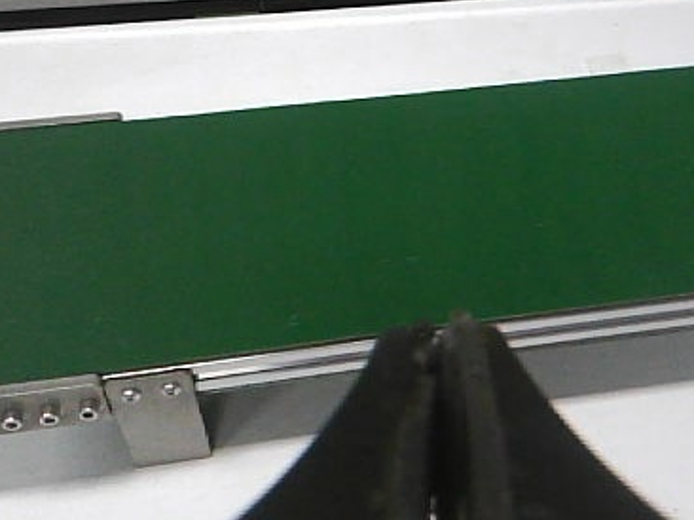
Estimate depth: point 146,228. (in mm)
That's 436 millimeters.
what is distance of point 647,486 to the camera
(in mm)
Roughly 424 millimeters from the viewpoint.
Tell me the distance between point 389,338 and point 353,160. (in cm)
Straight line: 35.7 centimeters.
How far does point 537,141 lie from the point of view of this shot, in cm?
About 46.3 centimeters.
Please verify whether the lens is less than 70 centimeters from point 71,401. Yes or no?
yes
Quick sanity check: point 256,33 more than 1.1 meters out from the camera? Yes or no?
no
